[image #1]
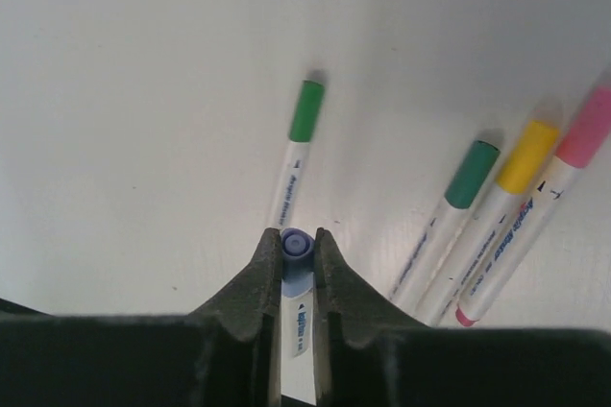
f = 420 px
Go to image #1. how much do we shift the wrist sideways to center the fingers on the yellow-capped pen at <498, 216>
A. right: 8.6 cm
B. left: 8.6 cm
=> A
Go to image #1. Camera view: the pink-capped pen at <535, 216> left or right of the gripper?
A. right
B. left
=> A
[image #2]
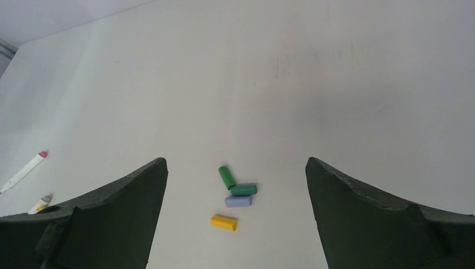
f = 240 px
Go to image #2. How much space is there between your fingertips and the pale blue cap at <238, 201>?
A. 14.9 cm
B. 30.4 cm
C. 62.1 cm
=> A
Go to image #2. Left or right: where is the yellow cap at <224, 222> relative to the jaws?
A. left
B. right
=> A
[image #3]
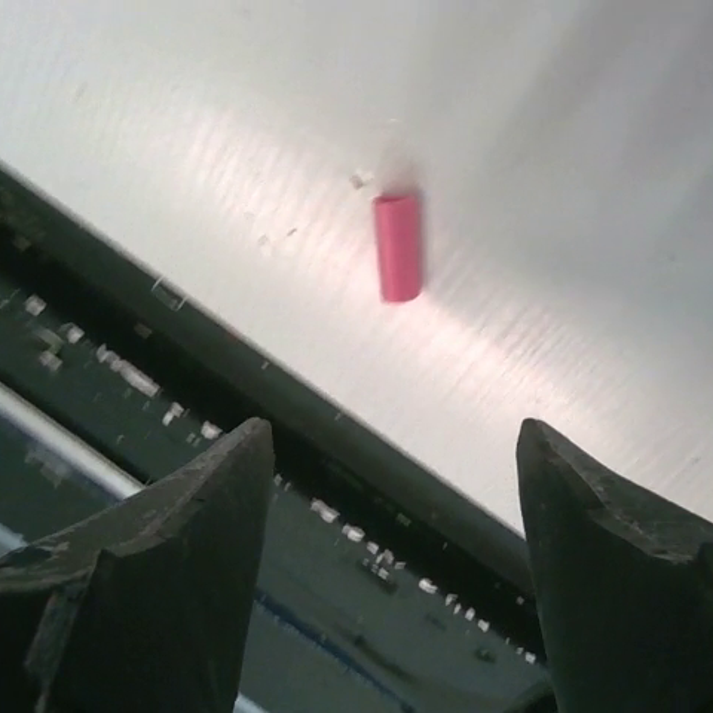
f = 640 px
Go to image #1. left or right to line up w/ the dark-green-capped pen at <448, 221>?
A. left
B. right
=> B
